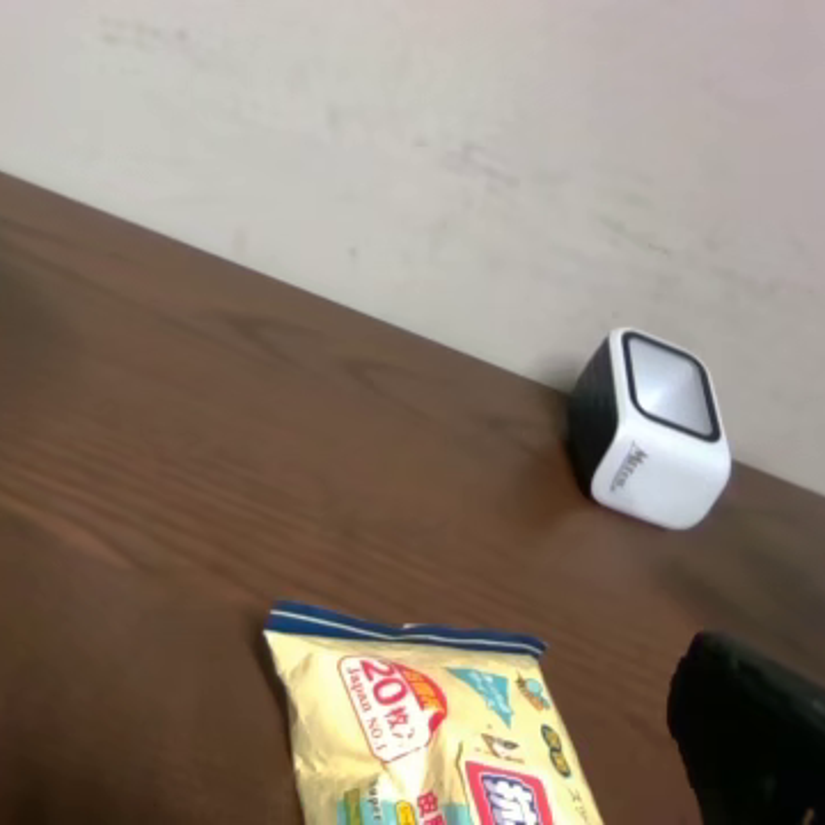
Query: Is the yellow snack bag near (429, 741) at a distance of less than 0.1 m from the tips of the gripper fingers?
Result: no
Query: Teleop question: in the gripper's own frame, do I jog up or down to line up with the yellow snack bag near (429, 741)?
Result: down
